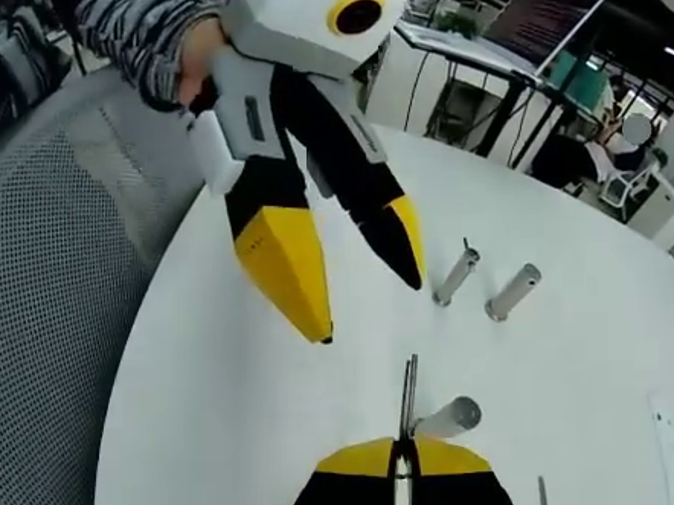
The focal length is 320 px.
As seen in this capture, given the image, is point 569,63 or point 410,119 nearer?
point 569,63

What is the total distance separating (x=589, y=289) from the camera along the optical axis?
0.347 metres

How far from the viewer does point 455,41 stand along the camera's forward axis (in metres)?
0.533

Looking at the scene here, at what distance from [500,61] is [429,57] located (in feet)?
4.646

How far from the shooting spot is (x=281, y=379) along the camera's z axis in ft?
0.680

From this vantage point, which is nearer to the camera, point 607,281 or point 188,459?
point 188,459

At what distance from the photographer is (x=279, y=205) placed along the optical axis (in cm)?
10.7

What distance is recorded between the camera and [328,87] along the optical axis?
0.160m

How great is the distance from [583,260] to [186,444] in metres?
0.541

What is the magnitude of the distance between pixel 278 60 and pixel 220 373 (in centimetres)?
19.1

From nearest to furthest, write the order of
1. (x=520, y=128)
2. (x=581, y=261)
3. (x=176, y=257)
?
(x=176, y=257) < (x=581, y=261) < (x=520, y=128)

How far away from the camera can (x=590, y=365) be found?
10.15 inches

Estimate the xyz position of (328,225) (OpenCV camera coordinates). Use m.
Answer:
(-0.008, -0.027, 0.320)

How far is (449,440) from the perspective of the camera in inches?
7.57

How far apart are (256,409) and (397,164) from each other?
1.176 ft

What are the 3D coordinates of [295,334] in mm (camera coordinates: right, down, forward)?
(-32, 60, 232)

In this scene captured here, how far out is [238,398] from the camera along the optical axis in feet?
0.629

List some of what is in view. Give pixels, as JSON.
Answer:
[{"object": "mesh chair", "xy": [16, 319]}, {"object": "cotter pin", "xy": [407, 389]}]
